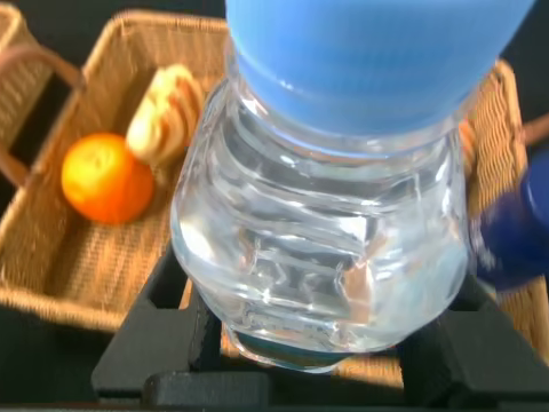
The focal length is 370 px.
- Depth reading at pixel (x=235, y=143) (inches)?
= 2.8
- Depth reading at pixel (x=370, y=246) (inches)?
= 2.8
- Depth reading at pixel (x=192, y=93) (inches)?
= 12.7
- Depth reading at pixel (x=248, y=285) (inches)?
= 2.8
- Depth reading at pixel (x=228, y=211) (inches)?
= 2.9
